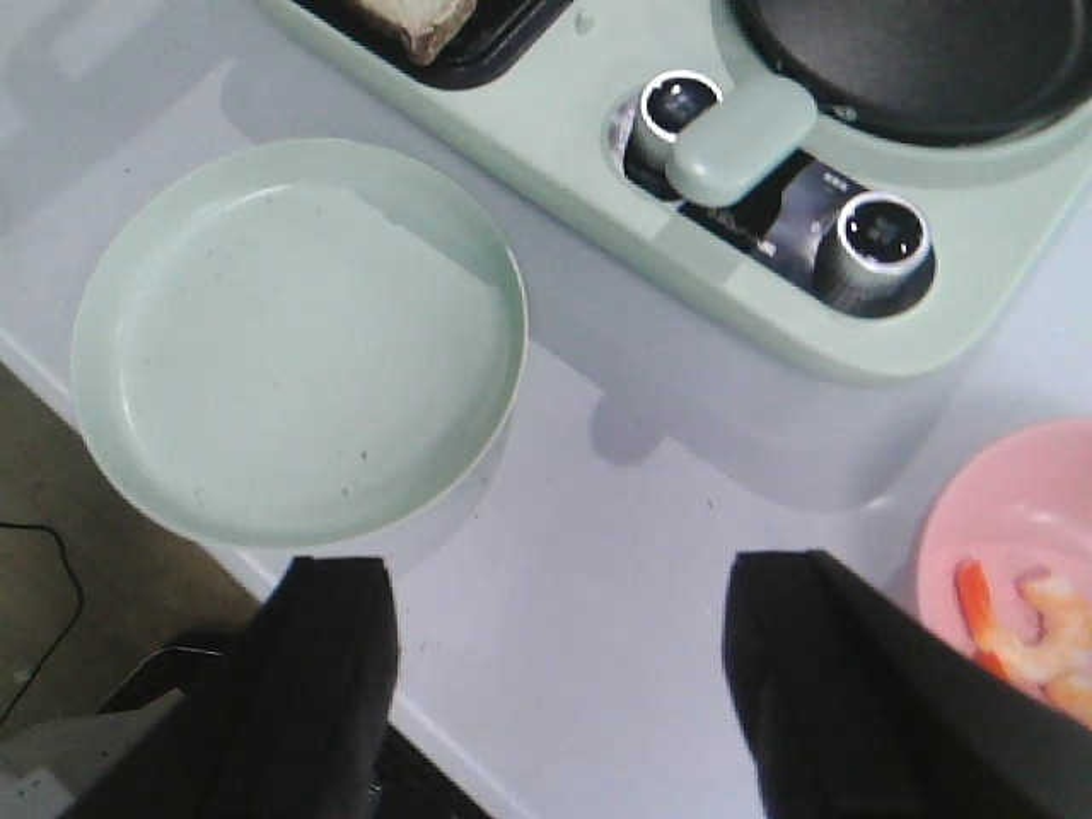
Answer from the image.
Which is it in the photo: is the plate at column 301, row 336 up or down from the bread? down
Would the plate at column 301, row 336 be too wide to fit between fingers spread 0.35 m apart? no
